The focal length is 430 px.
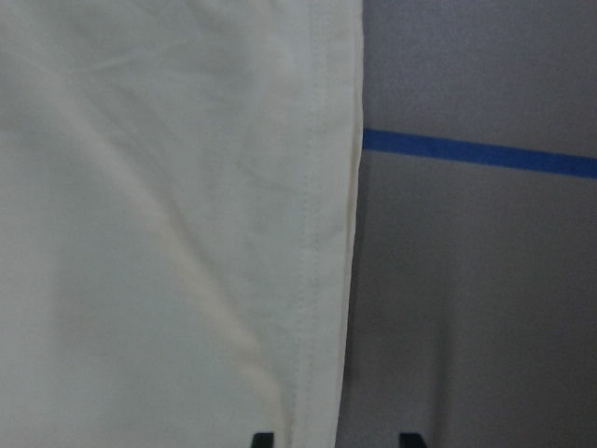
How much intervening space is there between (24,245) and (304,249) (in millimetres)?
121

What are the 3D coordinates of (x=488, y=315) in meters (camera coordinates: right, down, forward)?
(0.087, 0.043, 0.198)

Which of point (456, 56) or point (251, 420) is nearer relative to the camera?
point (251, 420)

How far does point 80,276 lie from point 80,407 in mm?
55

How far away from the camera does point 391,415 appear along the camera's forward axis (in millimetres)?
192

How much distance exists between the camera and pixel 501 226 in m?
0.203

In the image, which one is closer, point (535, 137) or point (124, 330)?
point (124, 330)

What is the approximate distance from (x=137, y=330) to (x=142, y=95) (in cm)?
10.4

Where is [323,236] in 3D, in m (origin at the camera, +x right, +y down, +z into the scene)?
(0.011, 0.006, 0.193)

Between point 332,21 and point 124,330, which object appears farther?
point 332,21

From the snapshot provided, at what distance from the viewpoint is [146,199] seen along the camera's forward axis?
187 mm

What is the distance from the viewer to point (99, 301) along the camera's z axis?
18.4 centimetres

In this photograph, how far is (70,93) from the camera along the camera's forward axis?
0.627 feet

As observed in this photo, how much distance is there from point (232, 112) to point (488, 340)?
0.514 ft

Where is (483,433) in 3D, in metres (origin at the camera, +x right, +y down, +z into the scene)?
(0.083, 0.095, 0.193)

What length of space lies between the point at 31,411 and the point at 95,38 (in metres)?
0.166

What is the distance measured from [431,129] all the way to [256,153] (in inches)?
3.27

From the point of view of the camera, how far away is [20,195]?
188 mm

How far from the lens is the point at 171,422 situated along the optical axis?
0.183 meters

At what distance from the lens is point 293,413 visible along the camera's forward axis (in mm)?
187

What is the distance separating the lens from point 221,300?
191 millimetres
